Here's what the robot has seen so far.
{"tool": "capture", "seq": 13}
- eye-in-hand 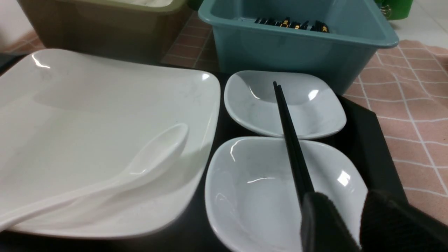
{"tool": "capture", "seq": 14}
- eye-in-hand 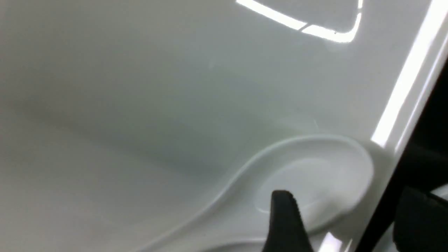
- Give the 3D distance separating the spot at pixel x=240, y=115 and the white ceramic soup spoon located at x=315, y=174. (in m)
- Around 0.046 m.
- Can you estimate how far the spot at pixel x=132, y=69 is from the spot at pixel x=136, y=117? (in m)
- It comes to 0.023 m.
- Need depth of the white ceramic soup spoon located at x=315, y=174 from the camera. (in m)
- It's 0.155 m away.
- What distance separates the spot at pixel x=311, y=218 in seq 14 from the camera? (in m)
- Approximately 0.155 m.
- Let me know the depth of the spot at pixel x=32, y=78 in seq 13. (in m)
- It's 0.354 m away.
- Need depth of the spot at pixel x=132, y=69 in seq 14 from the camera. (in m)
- Maybe 0.148 m.
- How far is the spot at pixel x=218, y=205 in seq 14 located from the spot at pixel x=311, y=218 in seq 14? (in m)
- About 0.045 m, straight-line.
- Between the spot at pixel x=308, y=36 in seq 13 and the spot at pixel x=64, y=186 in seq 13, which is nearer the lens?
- I'd say the spot at pixel x=64, y=186 in seq 13.
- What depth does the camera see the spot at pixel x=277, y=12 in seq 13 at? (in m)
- It's about 0.607 m away.
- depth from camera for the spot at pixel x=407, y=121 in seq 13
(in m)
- Maybe 0.397 m.
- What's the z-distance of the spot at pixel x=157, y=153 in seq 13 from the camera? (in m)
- Approximately 0.299 m.
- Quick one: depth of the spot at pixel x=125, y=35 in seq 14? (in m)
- Roughly 0.146 m.
